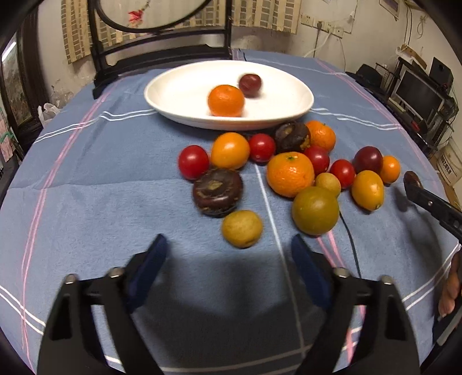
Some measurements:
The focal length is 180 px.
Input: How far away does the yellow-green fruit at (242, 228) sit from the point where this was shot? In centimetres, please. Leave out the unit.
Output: 11.4
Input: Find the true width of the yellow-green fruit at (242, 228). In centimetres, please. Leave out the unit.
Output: 2.8
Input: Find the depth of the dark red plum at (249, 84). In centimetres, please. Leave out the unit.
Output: 23.5
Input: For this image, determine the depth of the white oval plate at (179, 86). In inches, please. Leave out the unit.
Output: 10.6
